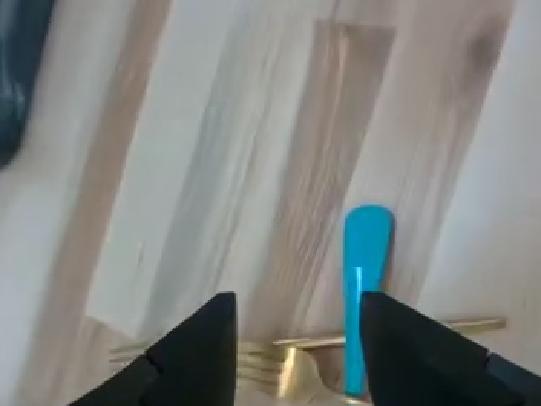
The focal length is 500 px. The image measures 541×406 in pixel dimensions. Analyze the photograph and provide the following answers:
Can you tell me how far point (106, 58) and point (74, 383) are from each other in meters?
0.196

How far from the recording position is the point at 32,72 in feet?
1.059

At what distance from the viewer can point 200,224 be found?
25.8 centimetres

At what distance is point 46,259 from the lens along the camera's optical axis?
0.305m

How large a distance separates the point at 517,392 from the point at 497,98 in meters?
0.167

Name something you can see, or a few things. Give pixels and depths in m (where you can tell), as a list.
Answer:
- turquoise-handled fork [360,288]
- gold fork [298,362]: 0.224 m

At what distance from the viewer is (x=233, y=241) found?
248 mm

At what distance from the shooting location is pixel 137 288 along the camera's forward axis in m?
0.271

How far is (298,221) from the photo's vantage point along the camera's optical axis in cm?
23.4

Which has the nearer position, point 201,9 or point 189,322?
point 189,322

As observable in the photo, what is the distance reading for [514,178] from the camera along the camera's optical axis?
7.75 inches

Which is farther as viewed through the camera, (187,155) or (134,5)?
(134,5)

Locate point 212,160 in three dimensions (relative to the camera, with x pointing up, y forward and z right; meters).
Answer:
(0.022, 0.260, -0.031)

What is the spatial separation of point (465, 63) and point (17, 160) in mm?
278

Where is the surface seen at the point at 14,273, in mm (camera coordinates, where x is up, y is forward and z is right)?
(-46, 316, -168)

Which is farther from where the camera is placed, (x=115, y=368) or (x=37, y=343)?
(x=37, y=343)

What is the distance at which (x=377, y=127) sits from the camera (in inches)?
8.81

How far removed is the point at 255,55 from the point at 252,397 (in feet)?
0.555
